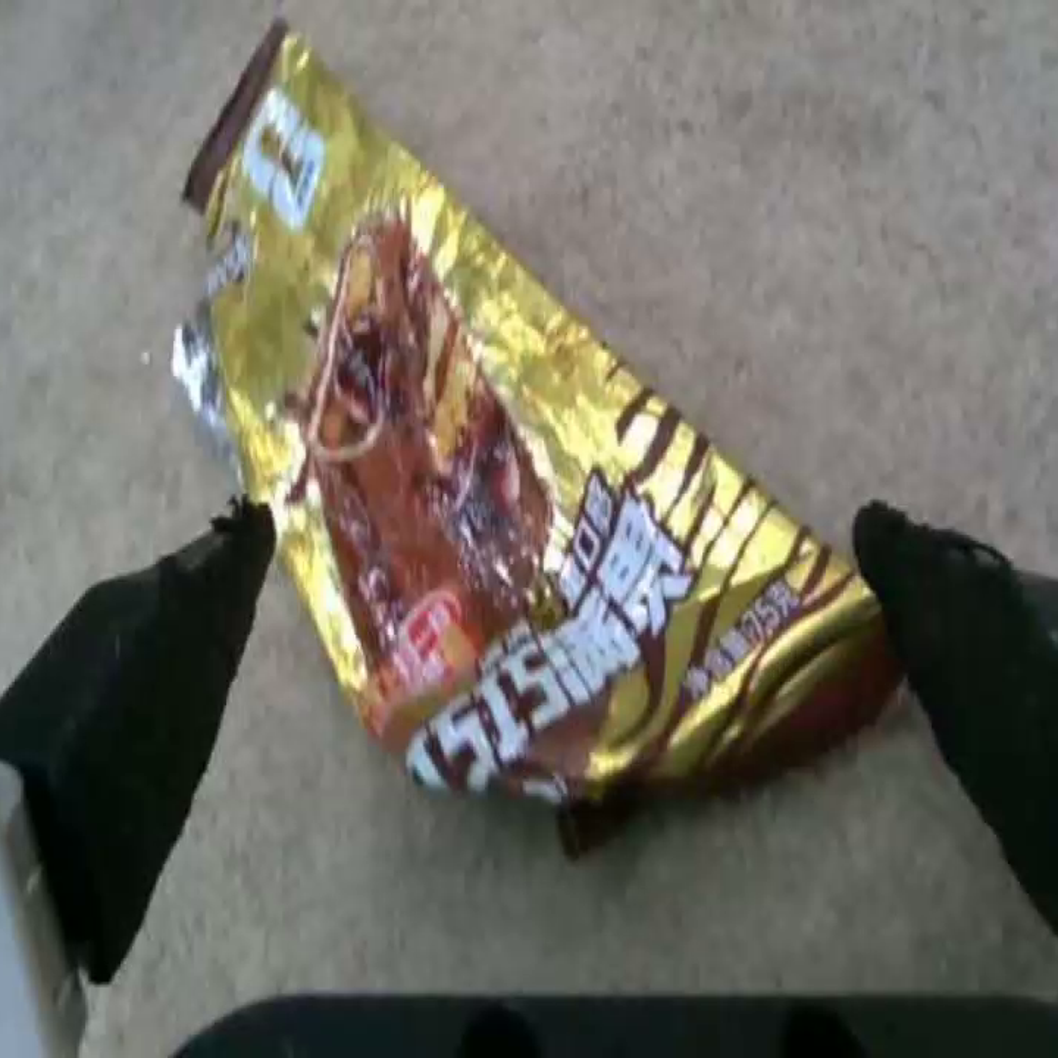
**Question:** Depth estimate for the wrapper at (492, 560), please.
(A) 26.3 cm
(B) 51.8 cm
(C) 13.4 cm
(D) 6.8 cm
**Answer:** C

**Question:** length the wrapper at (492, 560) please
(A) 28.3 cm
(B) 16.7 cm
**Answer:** B

